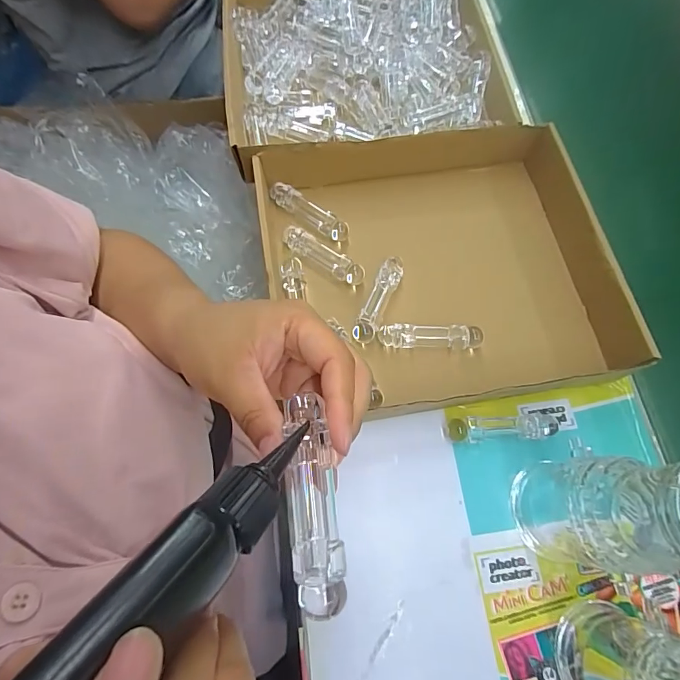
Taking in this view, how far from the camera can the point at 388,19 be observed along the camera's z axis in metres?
0.510

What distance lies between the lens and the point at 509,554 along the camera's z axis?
359 mm

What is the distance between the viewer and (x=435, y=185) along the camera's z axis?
48.1cm

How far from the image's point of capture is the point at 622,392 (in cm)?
40.7

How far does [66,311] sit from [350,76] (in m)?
0.432

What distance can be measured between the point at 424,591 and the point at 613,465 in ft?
0.585

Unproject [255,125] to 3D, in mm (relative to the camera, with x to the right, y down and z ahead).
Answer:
(-97, -243, 491)

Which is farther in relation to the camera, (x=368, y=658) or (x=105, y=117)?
(x=105, y=117)

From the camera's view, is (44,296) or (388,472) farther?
(388,472)

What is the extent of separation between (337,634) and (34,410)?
0.900 feet

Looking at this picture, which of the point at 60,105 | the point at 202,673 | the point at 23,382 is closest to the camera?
the point at 202,673

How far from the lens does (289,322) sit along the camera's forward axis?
0.215m

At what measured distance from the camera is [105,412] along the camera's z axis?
0.242m

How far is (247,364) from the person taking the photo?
21.2 cm

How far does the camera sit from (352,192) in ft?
1.592

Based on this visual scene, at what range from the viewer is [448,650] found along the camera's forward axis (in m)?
0.334

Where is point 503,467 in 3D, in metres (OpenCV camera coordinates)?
(0.144, 0.112, 0.382)

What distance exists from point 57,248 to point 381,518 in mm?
310

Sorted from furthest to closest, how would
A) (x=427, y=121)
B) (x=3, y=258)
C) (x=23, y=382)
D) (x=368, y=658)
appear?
(x=427, y=121) → (x=368, y=658) → (x=3, y=258) → (x=23, y=382)

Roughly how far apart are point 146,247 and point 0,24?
2.098 m

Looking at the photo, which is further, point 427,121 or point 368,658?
point 427,121

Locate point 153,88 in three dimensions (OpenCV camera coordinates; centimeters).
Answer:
(-32.4, -43.7, 75.2)

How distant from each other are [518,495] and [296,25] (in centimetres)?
57.7
